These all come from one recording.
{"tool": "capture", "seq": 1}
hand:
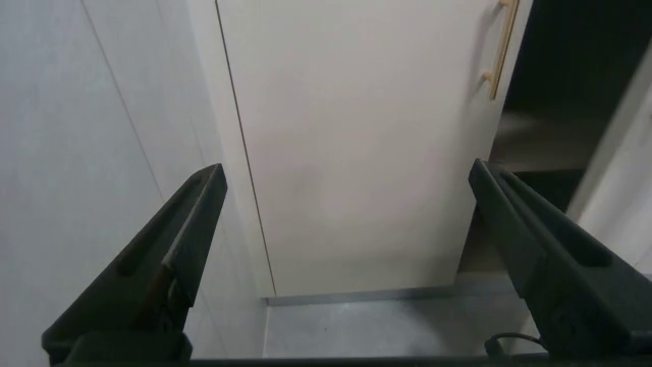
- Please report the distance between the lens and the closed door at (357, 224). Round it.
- Looks like 0.61 m.
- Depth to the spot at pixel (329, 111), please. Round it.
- The spot at pixel (329, 111) sits about 0.45 m away.
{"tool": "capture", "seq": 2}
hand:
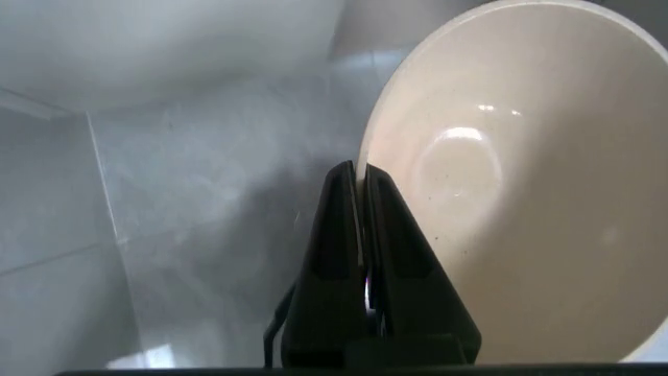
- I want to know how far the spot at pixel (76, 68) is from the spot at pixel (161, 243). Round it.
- Close to 0.37 m.
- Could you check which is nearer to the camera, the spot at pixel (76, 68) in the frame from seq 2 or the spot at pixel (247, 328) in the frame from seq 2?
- Should be the spot at pixel (76, 68) in the frame from seq 2.
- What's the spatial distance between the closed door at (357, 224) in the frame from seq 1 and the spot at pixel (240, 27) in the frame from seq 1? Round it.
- I get 0.38 m.
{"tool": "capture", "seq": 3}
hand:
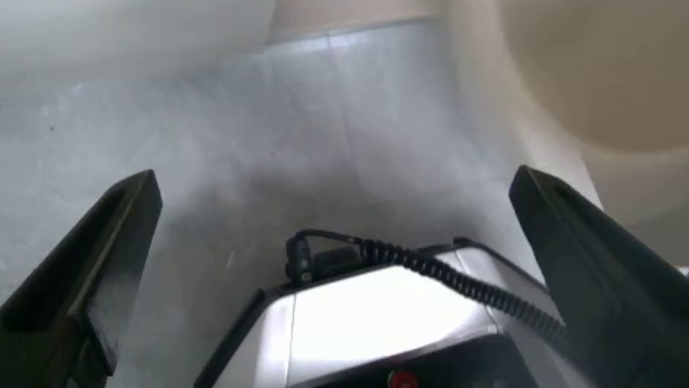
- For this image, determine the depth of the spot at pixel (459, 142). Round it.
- Depth: 0.78 m.
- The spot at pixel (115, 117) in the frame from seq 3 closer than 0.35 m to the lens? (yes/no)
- no
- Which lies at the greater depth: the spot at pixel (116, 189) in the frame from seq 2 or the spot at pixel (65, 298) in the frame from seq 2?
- My answer is the spot at pixel (116, 189) in the frame from seq 2.
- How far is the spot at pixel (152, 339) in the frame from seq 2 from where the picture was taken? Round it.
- It's roughly 0.65 m from the lens.
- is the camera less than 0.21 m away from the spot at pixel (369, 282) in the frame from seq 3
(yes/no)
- no
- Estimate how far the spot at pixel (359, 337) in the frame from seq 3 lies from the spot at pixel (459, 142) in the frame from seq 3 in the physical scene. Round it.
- approx 0.42 m
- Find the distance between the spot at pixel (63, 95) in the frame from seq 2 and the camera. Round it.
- Looks like 0.44 m.
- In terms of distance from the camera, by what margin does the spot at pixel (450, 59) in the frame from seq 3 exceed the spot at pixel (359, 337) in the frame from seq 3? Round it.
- Estimated 0.32 m.
